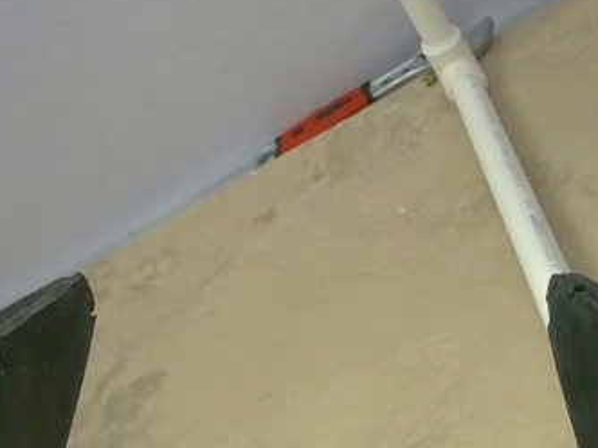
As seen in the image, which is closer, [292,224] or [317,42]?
[292,224]

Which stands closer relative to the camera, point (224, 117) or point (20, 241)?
point (224, 117)

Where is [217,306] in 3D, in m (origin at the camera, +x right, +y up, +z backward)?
(-0.064, -0.064, -0.623)

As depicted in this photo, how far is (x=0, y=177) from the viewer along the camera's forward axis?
744mm

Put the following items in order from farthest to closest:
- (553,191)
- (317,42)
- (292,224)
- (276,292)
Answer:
(317,42) → (292,224) → (276,292) → (553,191)

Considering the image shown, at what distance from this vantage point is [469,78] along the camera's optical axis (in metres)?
0.580

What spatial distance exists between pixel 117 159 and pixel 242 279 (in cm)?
20.0

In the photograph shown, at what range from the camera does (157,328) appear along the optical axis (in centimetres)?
64.9

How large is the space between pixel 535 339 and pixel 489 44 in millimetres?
290

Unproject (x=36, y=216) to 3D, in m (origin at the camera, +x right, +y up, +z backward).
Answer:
(-0.256, 0.008, -0.777)

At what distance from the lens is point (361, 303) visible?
21.29 inches

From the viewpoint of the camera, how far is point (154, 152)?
74.1 centimetres

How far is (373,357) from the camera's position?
0.506 metres

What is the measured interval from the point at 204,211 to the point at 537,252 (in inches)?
13.77

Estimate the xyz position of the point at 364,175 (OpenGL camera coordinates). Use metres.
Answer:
(0.053, 0.040, -0.623)

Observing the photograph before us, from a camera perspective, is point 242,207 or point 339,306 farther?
point 242,207

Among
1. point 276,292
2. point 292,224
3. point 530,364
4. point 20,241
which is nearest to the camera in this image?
point 530,364

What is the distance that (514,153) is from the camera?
0.519m

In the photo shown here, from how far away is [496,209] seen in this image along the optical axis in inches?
20.63

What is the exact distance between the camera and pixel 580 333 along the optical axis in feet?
0.429

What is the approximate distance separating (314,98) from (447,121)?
0.505 ft

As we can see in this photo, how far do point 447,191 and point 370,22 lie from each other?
196 mm

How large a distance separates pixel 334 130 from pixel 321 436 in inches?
11.37
